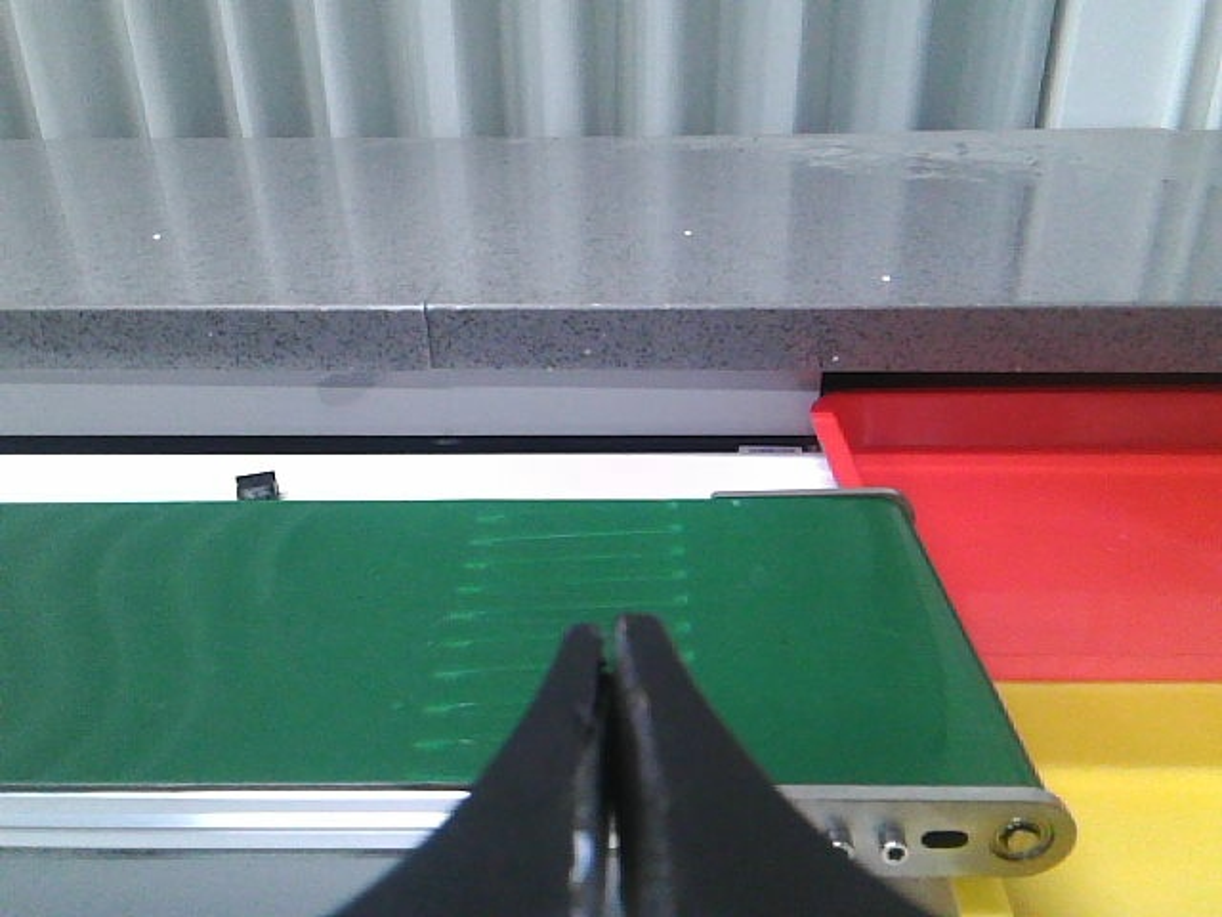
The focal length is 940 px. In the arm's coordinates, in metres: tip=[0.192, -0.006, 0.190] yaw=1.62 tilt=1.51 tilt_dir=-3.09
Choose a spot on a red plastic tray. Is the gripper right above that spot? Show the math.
Red plastic tray: pixel (1070, 535)
Going straight down, the gripper lands: below the picture
Offset right in the picture ≈ 0.215 m
Offset up in the picture ≈ 0.313 m
Picture right, in the arm's axes = (cos(yaw), sin(yaw)) = (cos(1.62), sin(1.62)) = (-0.049, 0.999)
Picture up, in the arm's axes = (-sin(yaw), cos(yaw)) = (-0.999, -0.049)
Move = offset right * picture right + offset up * picture up = 0.215 * (-0.049, 0.999) + 0.313 * (-0.999, -0.049) = (-0.323, 0.199) m
Target = tip + move = (0.192, -0.006) + (-0.323, 0.199) = (-0.131, 0.193) m
Length of the move = sqrt((-0.323)^2 + 0.199^2) = 0.379 m
Lined up (within 0.02 m)? 0.379 >= 0.02, so no
